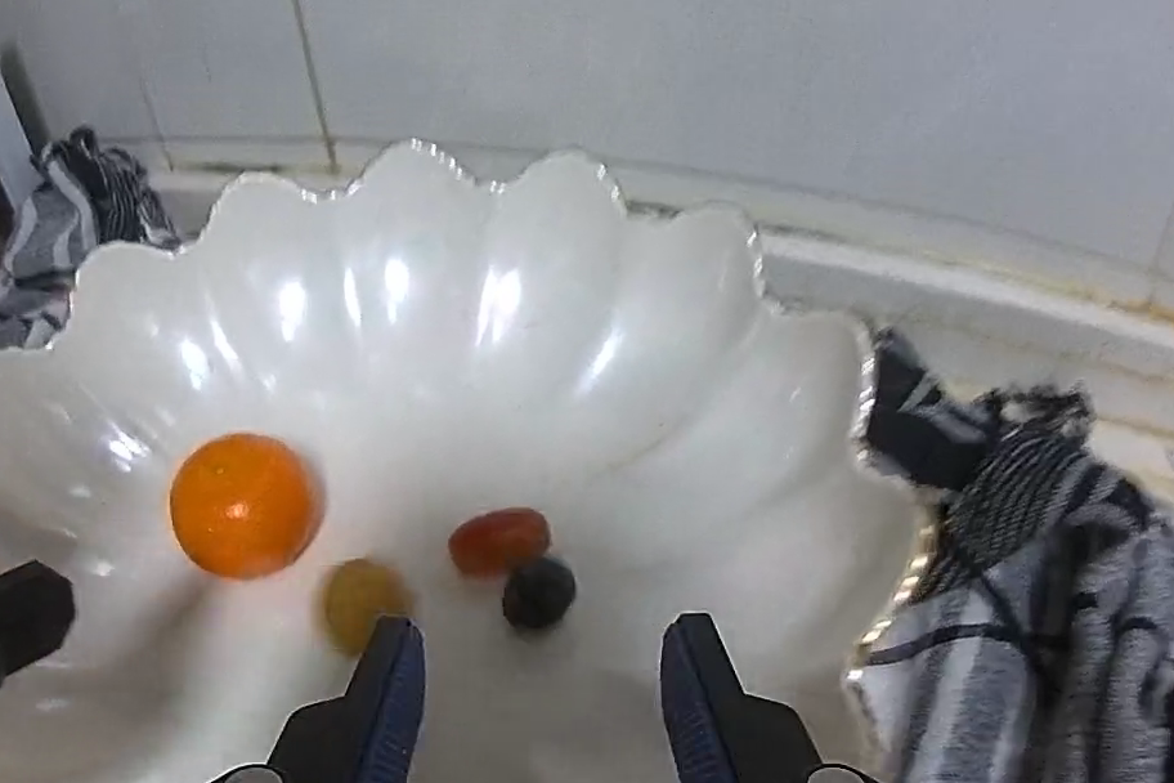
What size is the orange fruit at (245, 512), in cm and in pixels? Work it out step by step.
True size ≈ 4.3 cm
Endpoints: (223, 435), (264, 575)
Apparent size = √((264 − 223)² + (575 − 435)²) = 146 px
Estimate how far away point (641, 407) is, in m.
0.257
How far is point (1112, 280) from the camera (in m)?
0.237
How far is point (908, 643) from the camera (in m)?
0.204
